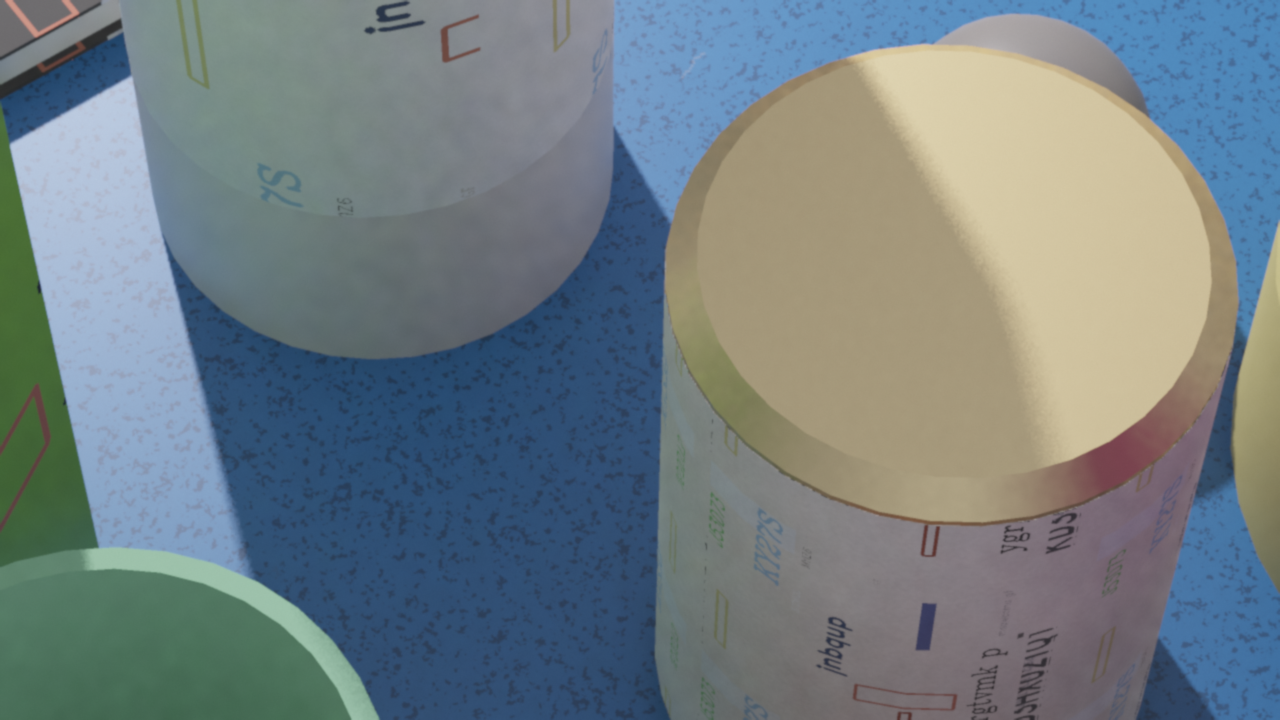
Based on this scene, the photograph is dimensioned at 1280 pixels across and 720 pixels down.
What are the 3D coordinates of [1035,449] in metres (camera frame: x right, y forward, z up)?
(0.049, 0.480, -0.011)

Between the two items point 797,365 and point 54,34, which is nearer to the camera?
point 797,365

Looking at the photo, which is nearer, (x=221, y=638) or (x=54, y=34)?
(x=221, y=638)

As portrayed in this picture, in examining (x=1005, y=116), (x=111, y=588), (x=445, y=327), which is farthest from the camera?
(x=445, y=327)

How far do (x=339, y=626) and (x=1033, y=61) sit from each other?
5.82 inches

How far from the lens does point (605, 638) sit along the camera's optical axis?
1.936 feet

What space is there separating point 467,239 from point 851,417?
0.126 m

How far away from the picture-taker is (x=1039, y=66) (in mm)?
512

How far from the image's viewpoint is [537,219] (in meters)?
0.602

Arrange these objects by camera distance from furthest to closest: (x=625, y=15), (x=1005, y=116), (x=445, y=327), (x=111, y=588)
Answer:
(x=625, y=15)
(x=445, y=327)
(x=1005, y=116)
(x=111, y=588)

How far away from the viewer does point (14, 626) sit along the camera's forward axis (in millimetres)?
478

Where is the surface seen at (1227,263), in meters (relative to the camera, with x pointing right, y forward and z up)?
(0.076, 0.499, 0.012)

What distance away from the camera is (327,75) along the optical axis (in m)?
0.553

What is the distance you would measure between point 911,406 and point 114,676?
10.7 cm

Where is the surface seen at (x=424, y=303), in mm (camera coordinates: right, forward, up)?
(-34, 605, 9)

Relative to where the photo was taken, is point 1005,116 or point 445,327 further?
point 445,327

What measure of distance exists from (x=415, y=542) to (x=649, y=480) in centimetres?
3.8

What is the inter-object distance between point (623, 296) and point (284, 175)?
0.071 m

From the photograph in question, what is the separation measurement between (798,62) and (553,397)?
7.8cm

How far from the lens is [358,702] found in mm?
464

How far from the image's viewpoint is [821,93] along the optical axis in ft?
1.671

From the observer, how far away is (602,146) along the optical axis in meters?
0.614

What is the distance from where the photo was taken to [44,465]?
53.0 centimetres
